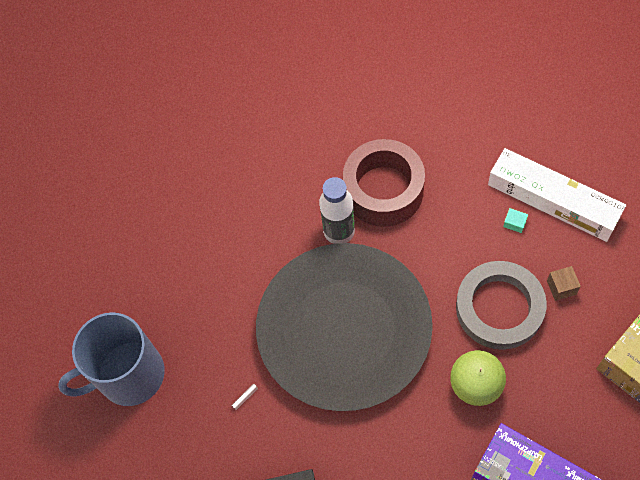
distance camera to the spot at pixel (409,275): 1.25 m
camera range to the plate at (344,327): 1.24 m
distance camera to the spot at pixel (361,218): 1.30 m
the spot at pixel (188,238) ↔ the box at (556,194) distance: 0.51 m
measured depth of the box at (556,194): 1.26 m
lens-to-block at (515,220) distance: 1.27 m
